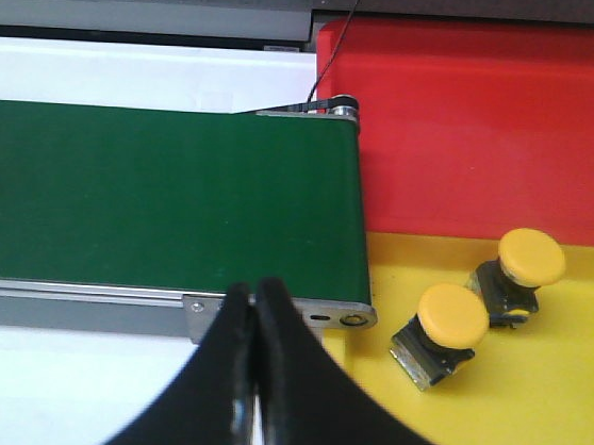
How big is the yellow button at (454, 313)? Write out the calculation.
Actual size ≈ 3.8 cm
Edges: (430, 338), (475, 293)
Size in pixels = sqrt((475 - 430)^2 + (338 - 293)^2) = 64 px
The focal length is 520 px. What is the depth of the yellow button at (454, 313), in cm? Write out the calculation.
Depth = focal length * actual size / size in pixels = 520 * 3.8 / 64 = 30.9 cm
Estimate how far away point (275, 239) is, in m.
0.334
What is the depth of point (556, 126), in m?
0.491
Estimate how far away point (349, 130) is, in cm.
39.2
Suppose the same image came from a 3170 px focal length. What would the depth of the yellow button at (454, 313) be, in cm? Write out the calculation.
Depth = focal length * actual size / size in pixels = 3170 * 3.8 / 64 = 188.2 cm
